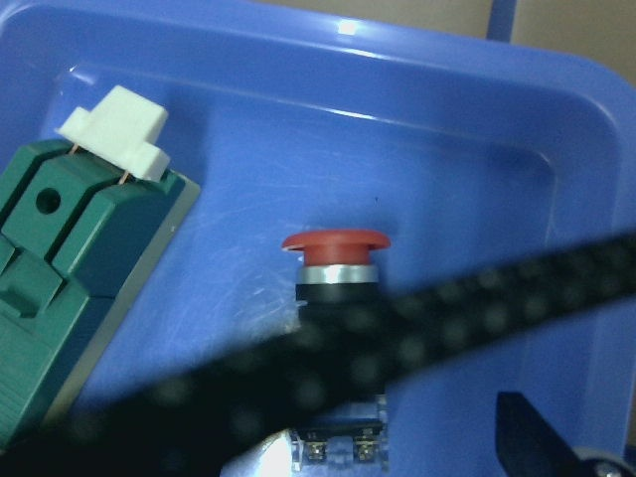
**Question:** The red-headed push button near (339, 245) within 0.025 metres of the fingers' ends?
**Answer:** nope

